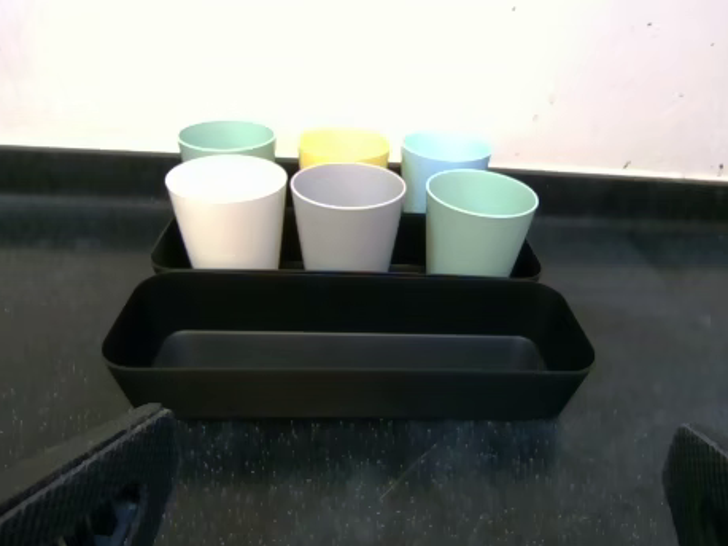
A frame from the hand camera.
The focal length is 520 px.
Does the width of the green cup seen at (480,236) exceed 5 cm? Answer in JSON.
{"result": true}
